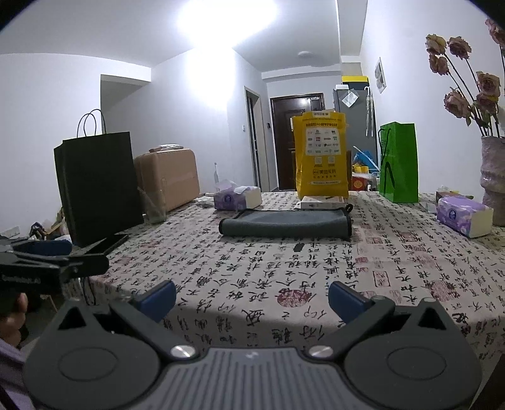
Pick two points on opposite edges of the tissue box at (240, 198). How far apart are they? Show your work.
True size ≈ 16.1 cm
Edge pixels: (214, 202), (261, 195)
Size in the image = √((261 - 214)² + (202 - 195)²) = 48 px
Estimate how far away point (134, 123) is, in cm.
336.3
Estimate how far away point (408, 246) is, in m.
0.371
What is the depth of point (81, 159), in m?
0.522
